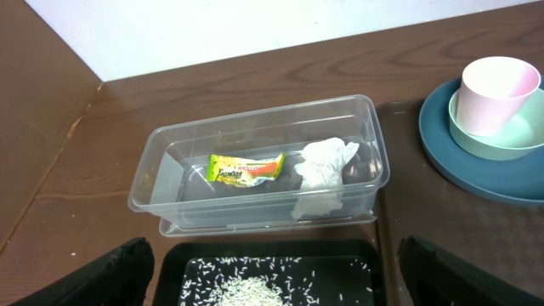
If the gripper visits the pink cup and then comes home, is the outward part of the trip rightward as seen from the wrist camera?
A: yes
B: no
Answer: A
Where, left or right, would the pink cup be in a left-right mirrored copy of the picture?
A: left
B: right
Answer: A
